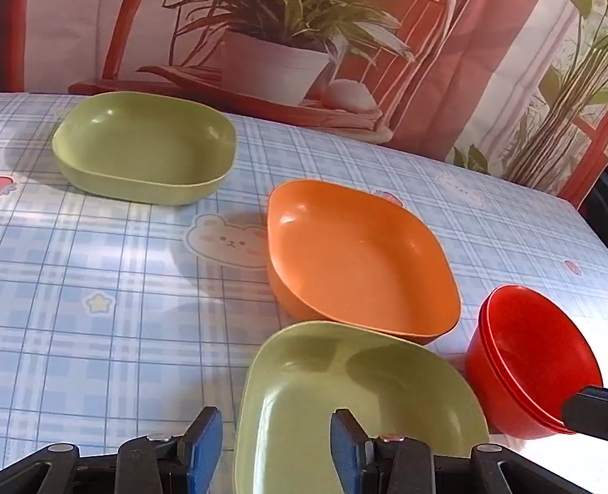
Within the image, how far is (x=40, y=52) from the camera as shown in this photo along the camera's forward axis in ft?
1.516

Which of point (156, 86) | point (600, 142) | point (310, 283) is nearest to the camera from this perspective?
point (310, 283)

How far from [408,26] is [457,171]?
0.214 m

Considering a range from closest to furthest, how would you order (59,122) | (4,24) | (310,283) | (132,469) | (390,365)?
(132,469), (390,365), (310,283), (59,122), (4,24)

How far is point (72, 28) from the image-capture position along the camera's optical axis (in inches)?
18.08

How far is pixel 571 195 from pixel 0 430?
1.008 meters

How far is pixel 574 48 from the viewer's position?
0.605 m

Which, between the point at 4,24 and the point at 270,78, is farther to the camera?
the point at 270,78

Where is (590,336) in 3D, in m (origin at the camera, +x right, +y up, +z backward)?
(0.320, -0.087, -0.418)

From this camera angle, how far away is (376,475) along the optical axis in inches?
3.62

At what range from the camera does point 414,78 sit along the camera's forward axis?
2.071ft

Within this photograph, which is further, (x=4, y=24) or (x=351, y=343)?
(x=4, y=24)

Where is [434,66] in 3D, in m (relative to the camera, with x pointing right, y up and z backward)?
(0.196, 0.275, -0.617)

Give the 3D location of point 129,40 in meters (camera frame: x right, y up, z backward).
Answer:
(-0.213, 0.270, -0.497)

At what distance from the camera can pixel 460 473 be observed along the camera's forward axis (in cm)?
8.6

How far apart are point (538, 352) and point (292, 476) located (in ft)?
0.738

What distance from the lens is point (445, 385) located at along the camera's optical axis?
26.2 centimetres

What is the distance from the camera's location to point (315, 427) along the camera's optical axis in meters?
0.238

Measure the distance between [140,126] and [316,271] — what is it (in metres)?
0.219

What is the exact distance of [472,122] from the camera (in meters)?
0.704

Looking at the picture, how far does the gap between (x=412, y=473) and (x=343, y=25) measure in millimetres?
576

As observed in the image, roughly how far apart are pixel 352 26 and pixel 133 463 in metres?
0.589

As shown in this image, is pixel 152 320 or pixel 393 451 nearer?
pixel 393 451
